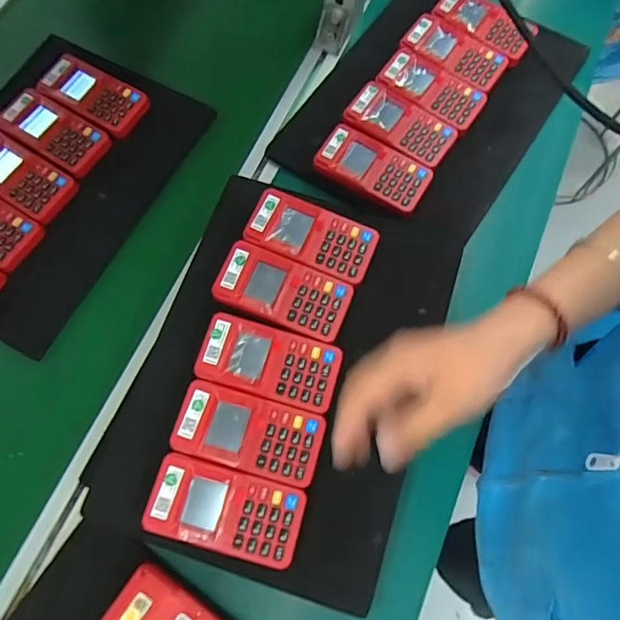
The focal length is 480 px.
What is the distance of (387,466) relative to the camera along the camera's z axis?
320 millimetres

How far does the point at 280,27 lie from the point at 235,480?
0.73m

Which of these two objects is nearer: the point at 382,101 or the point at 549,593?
the point at 549,593

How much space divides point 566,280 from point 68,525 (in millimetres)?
441

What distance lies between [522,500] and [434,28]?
518 millimetres

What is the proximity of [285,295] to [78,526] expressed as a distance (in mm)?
262

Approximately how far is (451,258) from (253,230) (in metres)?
0.20

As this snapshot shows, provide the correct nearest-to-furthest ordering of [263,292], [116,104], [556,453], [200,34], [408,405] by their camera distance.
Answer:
[408,405] → [556,453] → [263,292] → [116,104] → [200,34]

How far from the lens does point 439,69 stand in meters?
0.55

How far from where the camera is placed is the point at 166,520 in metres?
0.38

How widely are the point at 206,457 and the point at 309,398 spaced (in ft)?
0.32

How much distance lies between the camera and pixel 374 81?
553mm

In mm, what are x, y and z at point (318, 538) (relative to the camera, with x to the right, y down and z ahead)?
(7, 187, 395)

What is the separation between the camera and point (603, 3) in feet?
2.78

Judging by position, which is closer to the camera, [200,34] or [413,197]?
[413,197]

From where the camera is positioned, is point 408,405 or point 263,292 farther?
point 263,292

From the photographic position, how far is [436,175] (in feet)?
1.71

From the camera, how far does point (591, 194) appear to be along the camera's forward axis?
1287 mm

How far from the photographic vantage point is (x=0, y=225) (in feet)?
1.66

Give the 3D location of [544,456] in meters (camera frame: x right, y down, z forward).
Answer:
(0.194, 0.121, 0.399)

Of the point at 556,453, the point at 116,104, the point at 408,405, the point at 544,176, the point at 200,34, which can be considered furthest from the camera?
the point at 200,34

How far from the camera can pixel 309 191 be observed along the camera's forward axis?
1.800 feet

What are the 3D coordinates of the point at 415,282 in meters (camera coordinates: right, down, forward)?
(0.102, -0.027, 0.466)
